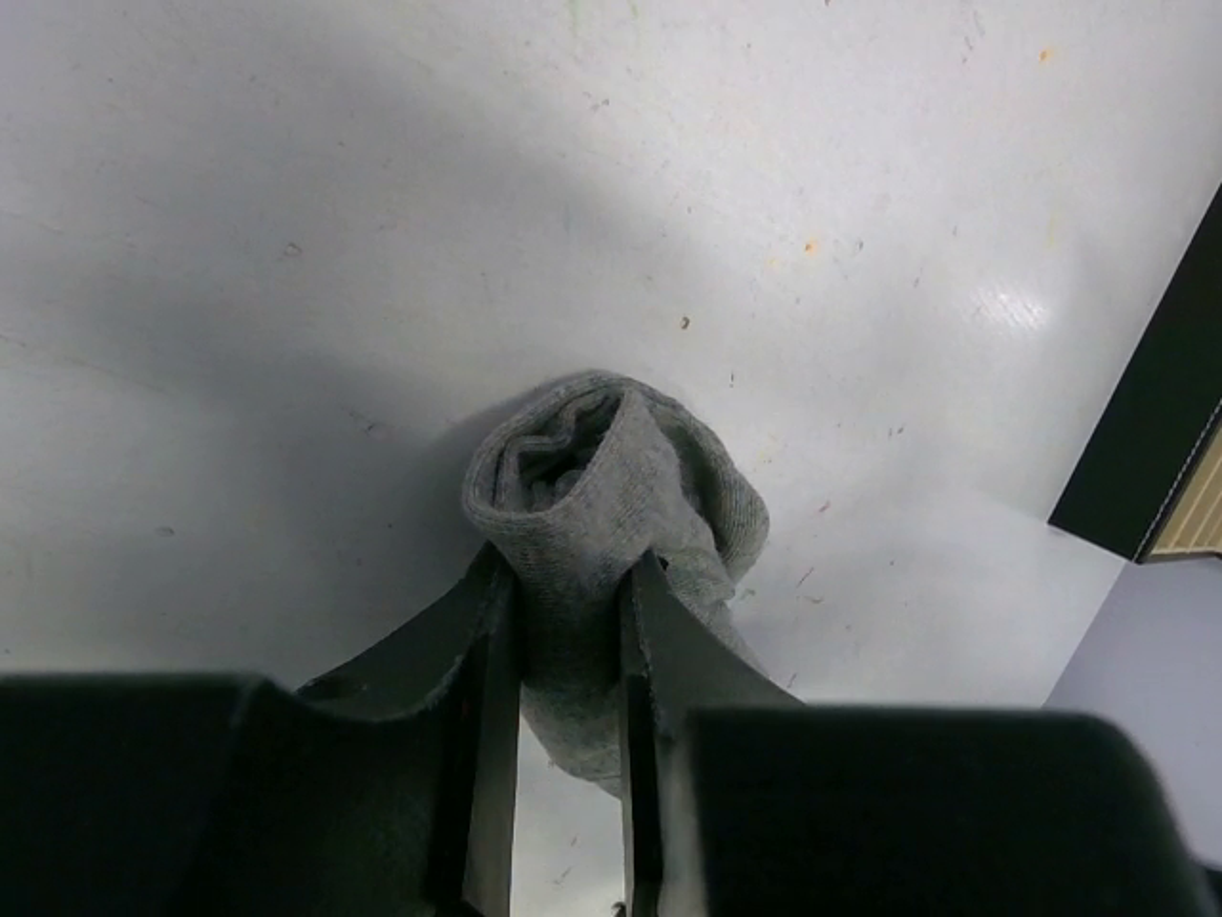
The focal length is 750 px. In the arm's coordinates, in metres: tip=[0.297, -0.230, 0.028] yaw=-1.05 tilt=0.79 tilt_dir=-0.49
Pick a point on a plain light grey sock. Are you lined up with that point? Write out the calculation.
Plain light grey sock: at (611, 499)
Going straight down, the gripper lands at: (521, 511)
Error right in the image ≈ -0.003 m
Error up in the image ≈ 0.019 m
Image right, in the arm's axes = (cos(yaw), sin(yaw)) = (cos(-1.05), sin(-1.05)) = (0.498, -0.867)
Image up, in the arm's axes = (-sin(yaw), cos(yaw)) = (0.867, 0.498)
Move = error right × image right + error up × image up = -0.003 × (0.498, -0.867) + 0.019 × (0.867, 0.498) = (0.015, 0.012) m
Goal = tip + move = (0.297, -0.230) + (0.015, 0.012) = (0.312, -0.218) m
Length of the move = √(0.015² + 0.012²) = 0.019 m
Lined up (within 0.02 m)? 0.019 < 0.02, so yes
